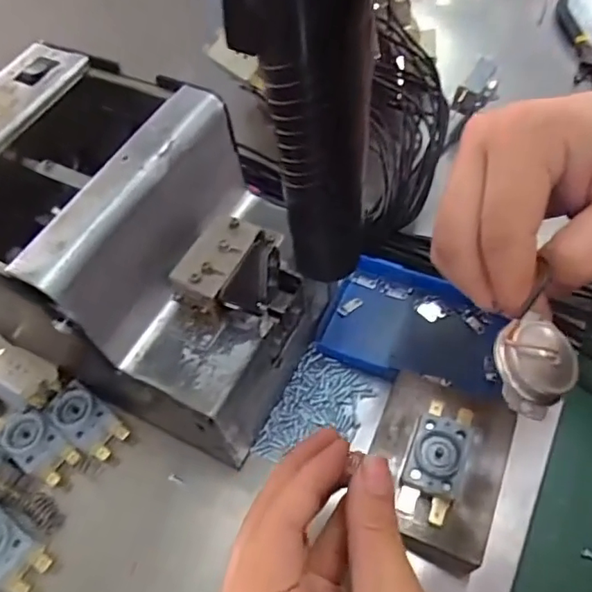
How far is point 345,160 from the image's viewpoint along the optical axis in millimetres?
212

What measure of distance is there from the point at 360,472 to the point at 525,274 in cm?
9.9

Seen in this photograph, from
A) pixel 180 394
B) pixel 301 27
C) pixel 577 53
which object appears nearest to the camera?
pixel 301 27

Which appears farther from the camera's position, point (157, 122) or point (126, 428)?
point (126, 428)

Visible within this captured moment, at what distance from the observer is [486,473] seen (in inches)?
10.42

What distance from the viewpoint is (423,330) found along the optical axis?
0.335 metres

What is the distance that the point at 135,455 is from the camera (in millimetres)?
323

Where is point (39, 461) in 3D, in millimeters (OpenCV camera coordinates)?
(-143, 92, 302)

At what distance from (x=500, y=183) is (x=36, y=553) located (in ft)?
0.937

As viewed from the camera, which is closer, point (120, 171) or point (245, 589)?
point (245, 589)

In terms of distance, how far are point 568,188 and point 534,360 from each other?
8.2cm

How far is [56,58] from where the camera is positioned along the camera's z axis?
28.0 centimetres

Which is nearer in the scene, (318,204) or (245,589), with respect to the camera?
(245,589)

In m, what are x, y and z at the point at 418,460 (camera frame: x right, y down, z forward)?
(0.059, 0.080, 0.262)

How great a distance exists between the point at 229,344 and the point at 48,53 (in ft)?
0.590

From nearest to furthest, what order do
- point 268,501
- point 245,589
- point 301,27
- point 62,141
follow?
point 301,27 → point 245,589 → point 268,501 → point 62,141

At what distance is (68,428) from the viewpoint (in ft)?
1.006

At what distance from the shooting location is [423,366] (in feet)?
1.055

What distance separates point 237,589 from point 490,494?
132 millimetres

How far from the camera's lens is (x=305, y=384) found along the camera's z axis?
1.058ft

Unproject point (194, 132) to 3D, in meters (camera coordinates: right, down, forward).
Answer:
(-0.046, -0.075, 0.248)

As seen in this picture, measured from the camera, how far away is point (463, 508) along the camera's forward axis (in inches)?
10.12

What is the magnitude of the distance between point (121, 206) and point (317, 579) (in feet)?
0.566
